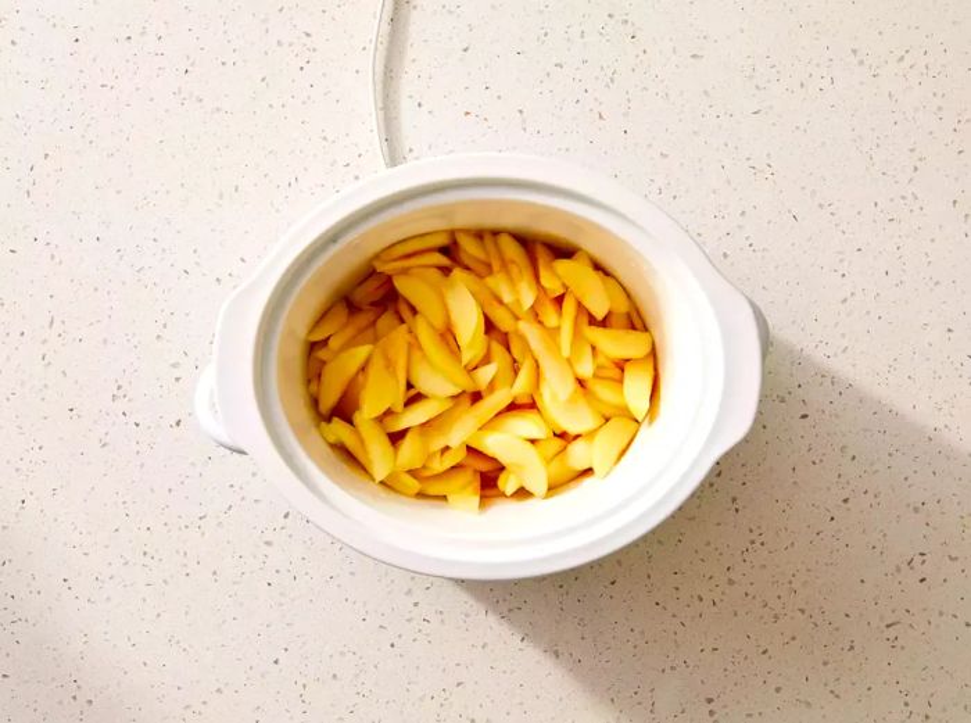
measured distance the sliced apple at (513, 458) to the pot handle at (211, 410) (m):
0.23
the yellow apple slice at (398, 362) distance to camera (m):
1.37
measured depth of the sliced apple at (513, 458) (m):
1.36
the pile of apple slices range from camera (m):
1.38
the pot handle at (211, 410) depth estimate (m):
1.35
